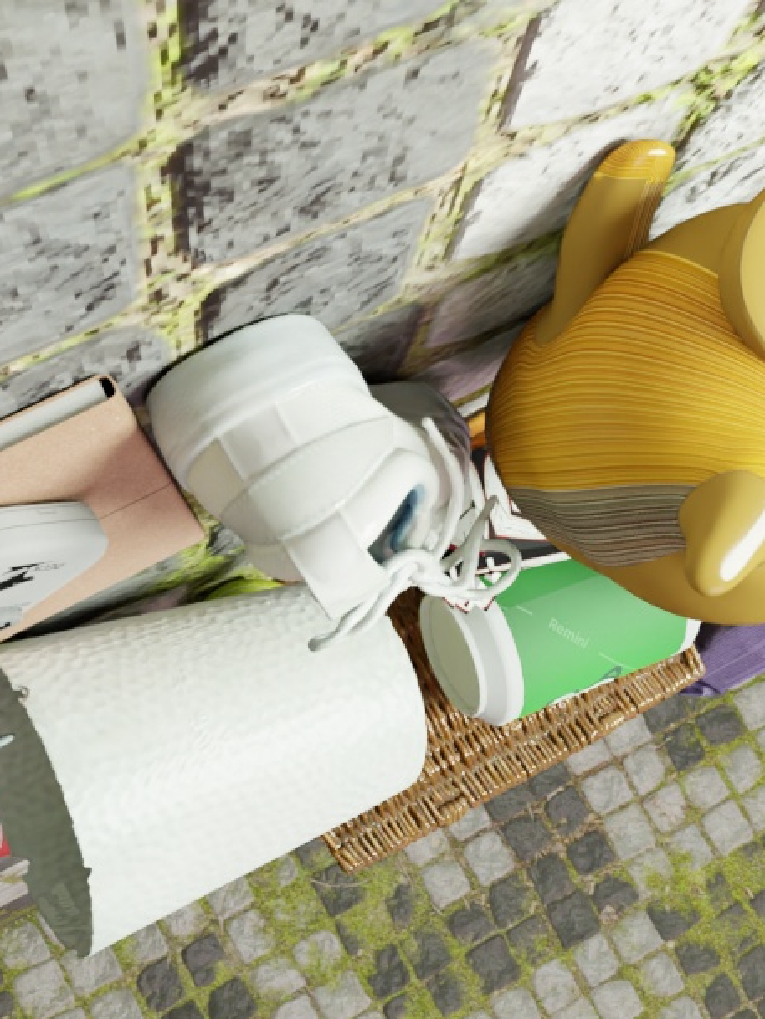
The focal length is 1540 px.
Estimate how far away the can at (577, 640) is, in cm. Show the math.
Opposite edges: (456, 710), (697, 622)
Actual size ≈ 13.8 cm
Apparent size = sqrt((697 - 456)^2 + (710 - 622)^2) = 257 px
Depth = focal length * actual size / apparent size = 1540 * 13.8 / 257 = 82.7 cm
